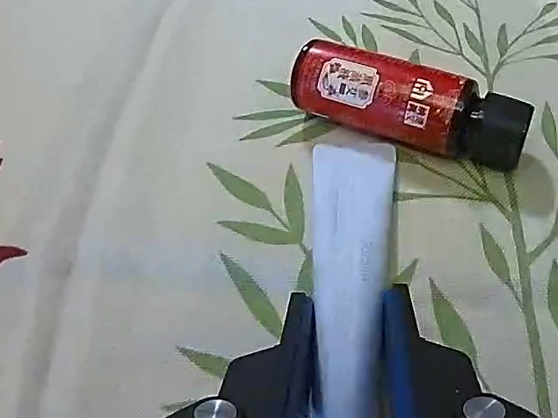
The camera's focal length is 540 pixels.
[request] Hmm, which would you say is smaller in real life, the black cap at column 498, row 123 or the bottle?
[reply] the black cap
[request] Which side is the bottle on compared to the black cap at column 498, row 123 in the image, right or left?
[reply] left
